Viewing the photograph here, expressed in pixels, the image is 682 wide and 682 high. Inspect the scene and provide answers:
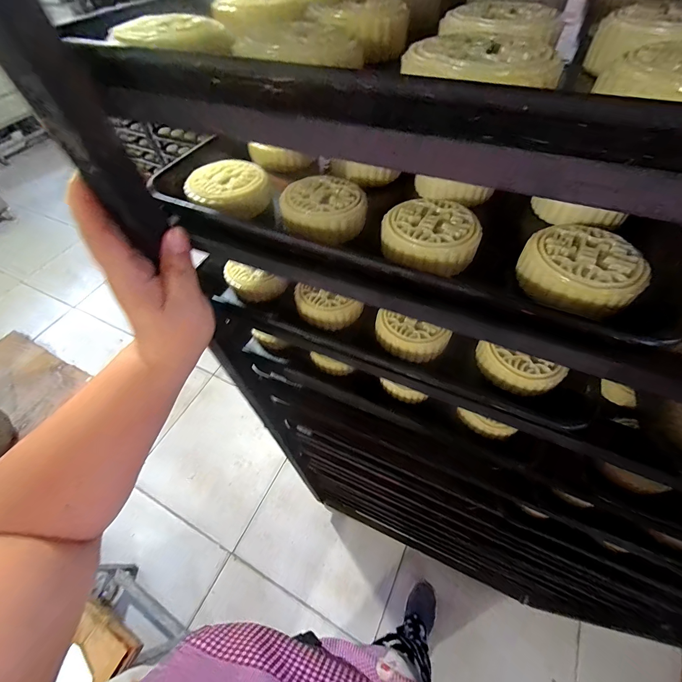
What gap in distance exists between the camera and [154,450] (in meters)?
1.490

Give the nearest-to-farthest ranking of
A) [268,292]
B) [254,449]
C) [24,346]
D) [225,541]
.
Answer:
[268,292], [225,541], [254,449], [24,346]

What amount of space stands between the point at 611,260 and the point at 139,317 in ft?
1.068

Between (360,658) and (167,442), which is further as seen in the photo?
(167,442)

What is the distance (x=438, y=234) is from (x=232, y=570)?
58.15 inches

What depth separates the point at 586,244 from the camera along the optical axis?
0.211 metres

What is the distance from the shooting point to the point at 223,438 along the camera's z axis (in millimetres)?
1532

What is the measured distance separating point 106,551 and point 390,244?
1607mm

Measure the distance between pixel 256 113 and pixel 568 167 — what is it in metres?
0.138

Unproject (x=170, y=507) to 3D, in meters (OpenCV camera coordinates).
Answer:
(-0.732, 0.714, 1.358)

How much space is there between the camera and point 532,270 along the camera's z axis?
0.212 meters

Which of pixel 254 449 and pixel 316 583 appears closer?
pixel 316 583

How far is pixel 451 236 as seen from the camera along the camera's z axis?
8.74 inches

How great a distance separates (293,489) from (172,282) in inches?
51.81

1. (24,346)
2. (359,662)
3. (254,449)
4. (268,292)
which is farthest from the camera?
(24,346)

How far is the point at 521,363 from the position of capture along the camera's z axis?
0.268 metres

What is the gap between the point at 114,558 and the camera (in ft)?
3.952

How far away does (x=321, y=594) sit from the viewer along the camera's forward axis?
115.1 cm

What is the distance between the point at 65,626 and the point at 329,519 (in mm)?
1141

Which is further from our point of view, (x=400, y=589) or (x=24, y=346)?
(x=24, y=346)

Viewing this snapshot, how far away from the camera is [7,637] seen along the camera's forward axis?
9.47 inches

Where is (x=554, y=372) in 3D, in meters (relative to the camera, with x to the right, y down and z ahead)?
(0.177, 0.026, 0.263)

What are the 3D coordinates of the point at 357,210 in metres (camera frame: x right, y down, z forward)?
(0.013, -0.104, 0.252)
